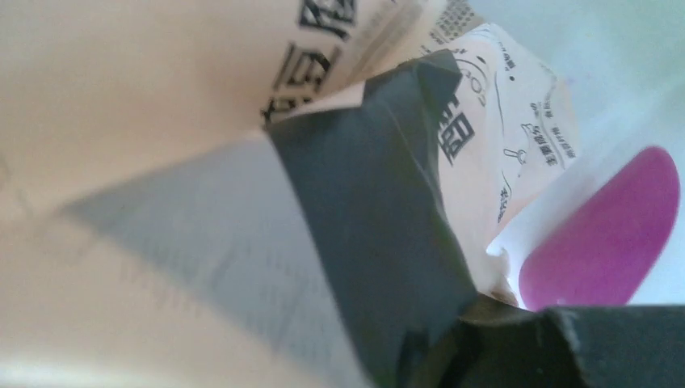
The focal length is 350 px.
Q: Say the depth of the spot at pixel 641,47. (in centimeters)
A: about 20.5 centimeters
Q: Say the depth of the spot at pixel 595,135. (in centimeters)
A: about 21.7 centimeters
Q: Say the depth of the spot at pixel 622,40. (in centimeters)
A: about 20.6 centimeters
